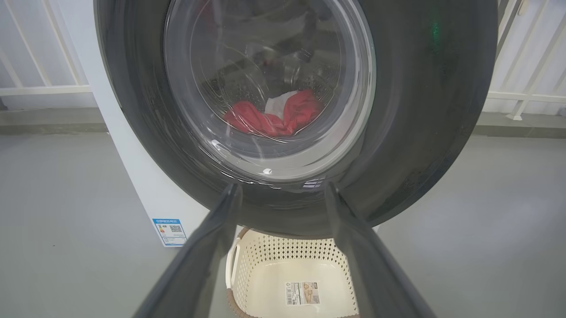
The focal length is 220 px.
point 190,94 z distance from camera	37.4 centimeters
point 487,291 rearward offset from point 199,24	14.7 centimeters
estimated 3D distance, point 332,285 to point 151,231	52.5 centimeters
